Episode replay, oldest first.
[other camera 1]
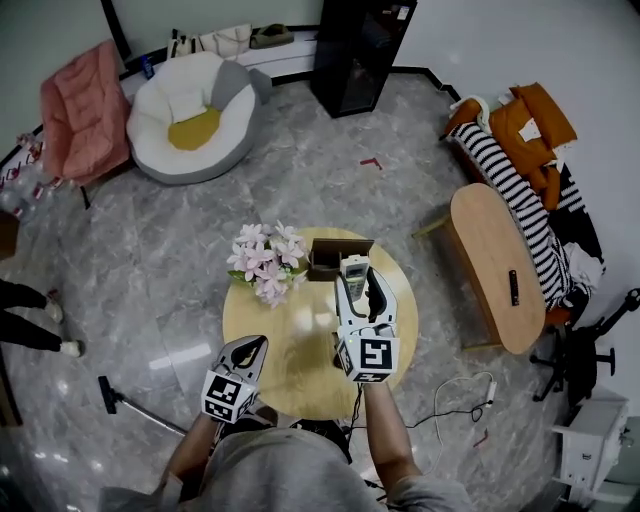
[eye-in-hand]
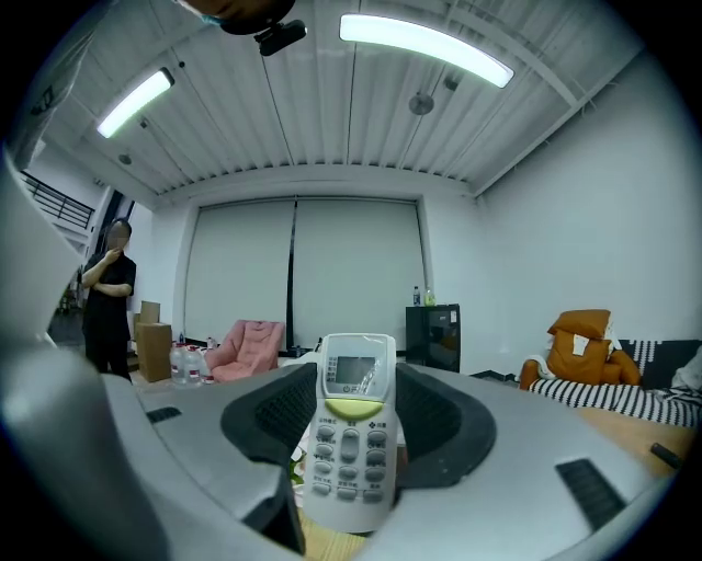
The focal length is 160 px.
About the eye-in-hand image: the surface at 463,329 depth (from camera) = 184 cm
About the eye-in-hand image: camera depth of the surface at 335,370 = 10 cm
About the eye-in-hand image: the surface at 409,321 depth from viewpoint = 162 cm
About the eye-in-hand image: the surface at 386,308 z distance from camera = 202 cm
